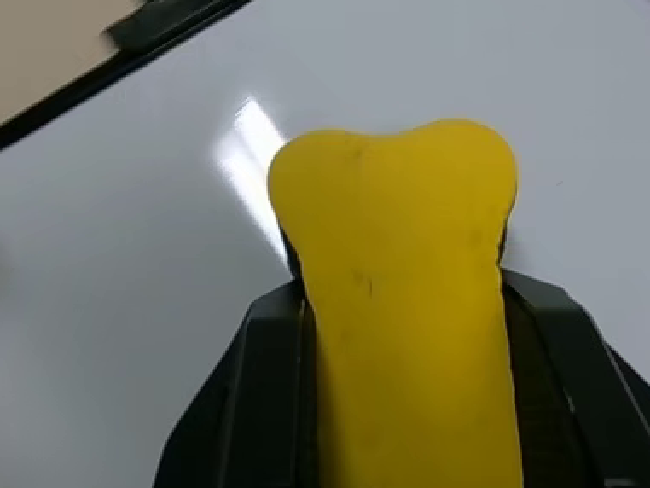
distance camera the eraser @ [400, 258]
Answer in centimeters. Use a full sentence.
The range from the camera to the eraser @ [400, 258] is 8.9 cm.
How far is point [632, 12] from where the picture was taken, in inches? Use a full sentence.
The camera is separated from point [632, 12] by 4.9 in.
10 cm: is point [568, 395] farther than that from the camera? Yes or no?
no
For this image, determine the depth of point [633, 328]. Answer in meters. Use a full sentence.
Point [633, 328] appears at a camera distance of 0.108 m.
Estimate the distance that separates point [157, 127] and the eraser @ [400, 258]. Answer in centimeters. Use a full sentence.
Point [157, 127] and the eraser @ [400, 258] are 6.1 cm apart.
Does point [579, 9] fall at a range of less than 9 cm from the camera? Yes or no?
no
